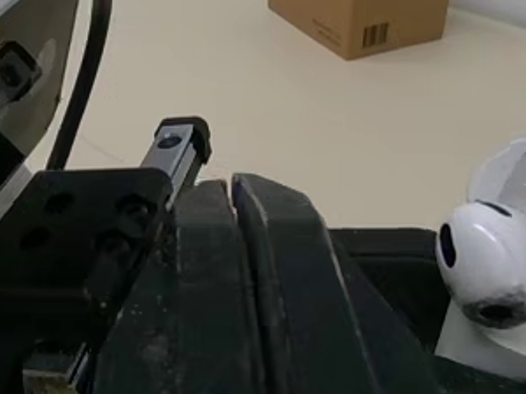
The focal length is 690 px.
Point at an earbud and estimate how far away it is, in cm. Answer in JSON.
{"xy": [491, 244], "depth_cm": 10.2}
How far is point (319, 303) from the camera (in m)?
0.066
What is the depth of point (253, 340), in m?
0.063
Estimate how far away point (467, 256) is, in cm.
10.3
